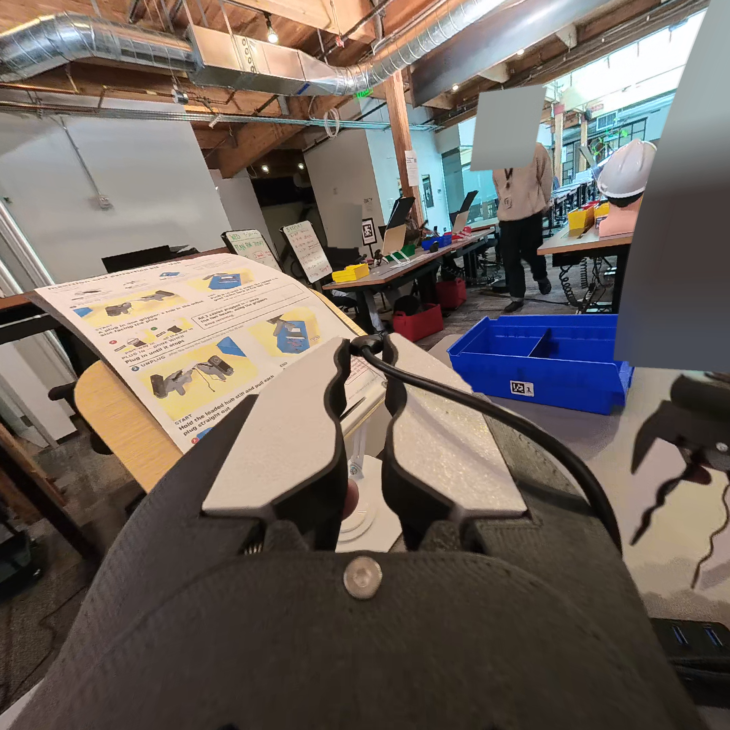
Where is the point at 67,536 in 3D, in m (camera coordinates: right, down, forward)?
(-1.368, 0.790, 1.410)

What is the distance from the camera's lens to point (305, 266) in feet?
5.583

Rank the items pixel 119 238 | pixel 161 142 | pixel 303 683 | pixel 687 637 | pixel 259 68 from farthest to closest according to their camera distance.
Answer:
pixel 161 142, pixel 119 238, pixel 259 68, pixel 687 637, pixel 303 683

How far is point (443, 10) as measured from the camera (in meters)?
3.010

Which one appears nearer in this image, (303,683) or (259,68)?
(303,683)

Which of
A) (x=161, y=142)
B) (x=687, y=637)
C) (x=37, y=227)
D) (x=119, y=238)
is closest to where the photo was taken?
(x=687, y=637)

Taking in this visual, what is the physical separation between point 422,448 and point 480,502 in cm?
1.7

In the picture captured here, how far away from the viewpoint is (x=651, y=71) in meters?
4.663

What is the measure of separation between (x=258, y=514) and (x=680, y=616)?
41.5 cm

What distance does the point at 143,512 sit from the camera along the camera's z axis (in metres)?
0.062

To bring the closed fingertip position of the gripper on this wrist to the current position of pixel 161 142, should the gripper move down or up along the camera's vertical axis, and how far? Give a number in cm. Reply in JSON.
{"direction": "up", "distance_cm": 272.9}

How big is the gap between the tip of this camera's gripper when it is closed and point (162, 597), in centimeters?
11.0

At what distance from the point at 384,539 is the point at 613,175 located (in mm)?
1833

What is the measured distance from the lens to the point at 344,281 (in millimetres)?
2780

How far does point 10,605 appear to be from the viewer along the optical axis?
4.470ft

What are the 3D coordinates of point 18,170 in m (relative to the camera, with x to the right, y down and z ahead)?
(-3.331, -1.869, 2.944)

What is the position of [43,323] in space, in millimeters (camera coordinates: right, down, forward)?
(-1145, -147, 1089)

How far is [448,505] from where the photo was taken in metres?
0.063

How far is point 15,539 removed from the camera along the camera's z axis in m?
1.554

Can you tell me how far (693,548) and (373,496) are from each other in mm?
360

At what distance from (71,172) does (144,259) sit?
328.9 cm

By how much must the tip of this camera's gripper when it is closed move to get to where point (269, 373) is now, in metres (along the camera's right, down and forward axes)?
(-0.118, 0.022, 0.236)

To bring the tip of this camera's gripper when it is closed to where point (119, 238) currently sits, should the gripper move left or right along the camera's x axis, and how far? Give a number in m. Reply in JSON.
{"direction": "left", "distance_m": 2.824}

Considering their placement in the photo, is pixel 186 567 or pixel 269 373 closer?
pixel 186 567

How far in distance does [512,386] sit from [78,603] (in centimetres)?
189.9

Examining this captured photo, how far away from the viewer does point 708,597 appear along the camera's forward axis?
0.278 m

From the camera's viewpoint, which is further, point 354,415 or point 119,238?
point 119,238
